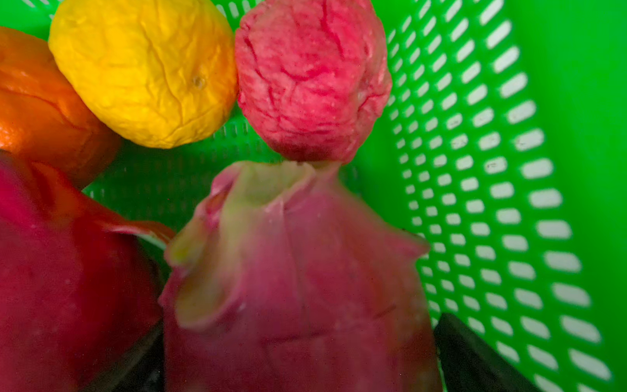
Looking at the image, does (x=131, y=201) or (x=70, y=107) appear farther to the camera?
(x=131, y=201)

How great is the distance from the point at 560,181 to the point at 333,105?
6.3 centimetres

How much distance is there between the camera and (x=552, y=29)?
0.060 metres

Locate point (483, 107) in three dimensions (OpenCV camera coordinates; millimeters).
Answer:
(53, -26, 81)

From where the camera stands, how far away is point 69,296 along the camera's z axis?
0.260 feet

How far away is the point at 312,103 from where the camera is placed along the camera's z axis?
87mm

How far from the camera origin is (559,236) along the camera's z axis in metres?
0.066

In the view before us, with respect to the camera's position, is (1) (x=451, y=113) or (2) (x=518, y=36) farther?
(1) (x=451, y=113)

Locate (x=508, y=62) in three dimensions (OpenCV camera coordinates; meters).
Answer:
(0.053, -0.034, 0.070)

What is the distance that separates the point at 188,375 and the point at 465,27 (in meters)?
0.125

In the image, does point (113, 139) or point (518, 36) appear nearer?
point (518, 36)

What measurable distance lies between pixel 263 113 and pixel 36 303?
8.5 centimetres

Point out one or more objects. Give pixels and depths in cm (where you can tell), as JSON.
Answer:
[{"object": "small red fruit", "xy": [312, 66], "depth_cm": 8.4}, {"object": "dragon fruit", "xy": [301, 272]}, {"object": "tray", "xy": [603, 151], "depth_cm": 5.6}, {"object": "yellow citrus", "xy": [144, 58], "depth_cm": 8.6}]

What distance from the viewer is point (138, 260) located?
0.345 feet

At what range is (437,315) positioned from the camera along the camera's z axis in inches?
4.78

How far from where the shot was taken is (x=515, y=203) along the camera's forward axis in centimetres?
7.6

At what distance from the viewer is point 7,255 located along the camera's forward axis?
7.2cm

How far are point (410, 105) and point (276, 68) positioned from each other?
2.52 inches
